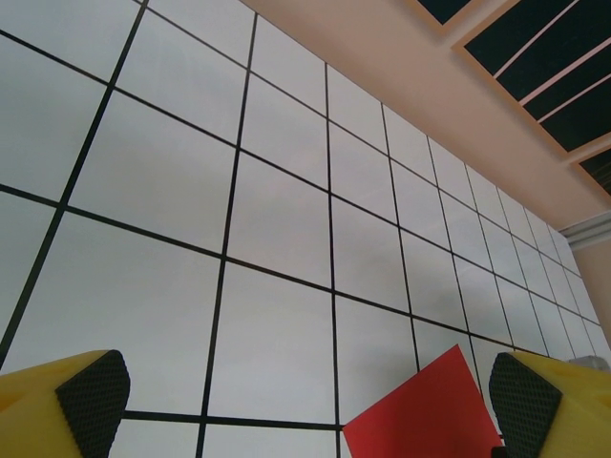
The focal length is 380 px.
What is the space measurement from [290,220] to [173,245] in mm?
105

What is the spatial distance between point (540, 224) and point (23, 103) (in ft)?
2.712

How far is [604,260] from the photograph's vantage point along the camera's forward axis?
78.8 cm

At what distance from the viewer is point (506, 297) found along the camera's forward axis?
1.680 ft

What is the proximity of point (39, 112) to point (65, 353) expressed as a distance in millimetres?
141

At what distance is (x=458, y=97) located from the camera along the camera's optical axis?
0.530m

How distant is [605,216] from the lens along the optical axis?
78.1 cm

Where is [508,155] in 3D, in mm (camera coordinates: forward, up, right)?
(630, 128, 344)

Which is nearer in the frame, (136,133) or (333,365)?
(136,133)

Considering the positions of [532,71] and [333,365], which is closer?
[333,365]

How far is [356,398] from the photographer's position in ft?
0.918

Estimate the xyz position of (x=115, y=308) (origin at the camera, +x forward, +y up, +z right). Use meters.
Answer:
(0.202, -0.042, -0.102)

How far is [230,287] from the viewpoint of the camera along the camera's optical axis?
252 mm

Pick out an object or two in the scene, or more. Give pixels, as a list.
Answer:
- sheet (425, 415)

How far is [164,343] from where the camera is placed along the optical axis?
211 mm

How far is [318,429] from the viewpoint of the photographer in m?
0.249

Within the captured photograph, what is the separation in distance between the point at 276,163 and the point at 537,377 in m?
0.279
